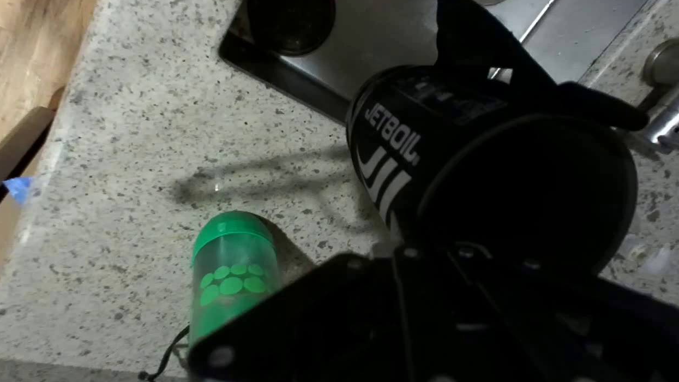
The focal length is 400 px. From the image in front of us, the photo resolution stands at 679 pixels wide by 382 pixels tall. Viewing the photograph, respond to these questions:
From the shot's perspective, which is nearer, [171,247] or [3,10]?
[171,247]

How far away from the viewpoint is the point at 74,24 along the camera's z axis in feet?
3.585

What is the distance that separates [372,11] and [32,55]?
1.070 meters

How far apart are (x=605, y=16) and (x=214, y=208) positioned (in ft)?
1.769

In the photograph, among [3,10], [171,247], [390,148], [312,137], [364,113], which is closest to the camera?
[390,148]

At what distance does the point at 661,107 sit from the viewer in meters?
0.476

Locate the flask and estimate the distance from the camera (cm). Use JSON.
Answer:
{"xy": [392, 136], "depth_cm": 18.4}

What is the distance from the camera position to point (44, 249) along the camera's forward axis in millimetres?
415

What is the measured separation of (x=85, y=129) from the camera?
0.361m

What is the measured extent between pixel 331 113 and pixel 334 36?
5.92 inches

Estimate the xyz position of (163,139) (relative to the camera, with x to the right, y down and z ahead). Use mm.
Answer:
(-169, -50, 386)

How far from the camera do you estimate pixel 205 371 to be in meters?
0.080

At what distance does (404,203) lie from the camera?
0.162 m

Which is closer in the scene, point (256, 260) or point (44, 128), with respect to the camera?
point (256, 260)

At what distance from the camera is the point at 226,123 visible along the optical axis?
1.289ft

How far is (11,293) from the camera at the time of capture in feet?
1.423

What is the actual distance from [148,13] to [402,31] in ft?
1.128

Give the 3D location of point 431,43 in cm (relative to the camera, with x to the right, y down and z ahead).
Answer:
(13.3, -21.2, 57.6)
